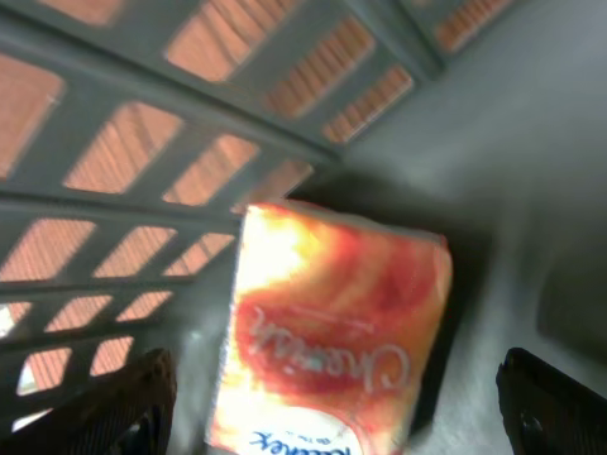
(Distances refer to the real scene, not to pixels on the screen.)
Measured point to point, point (38, 258) and point (550, 360) are 5.1 in apart.
Between point (529, 343) and point (602, 430), the distance is 2.0 in.
The photo places point (529, 343) at a depth of 4.1 in.
Point (550, 360) sits 4.0 in from the camera.
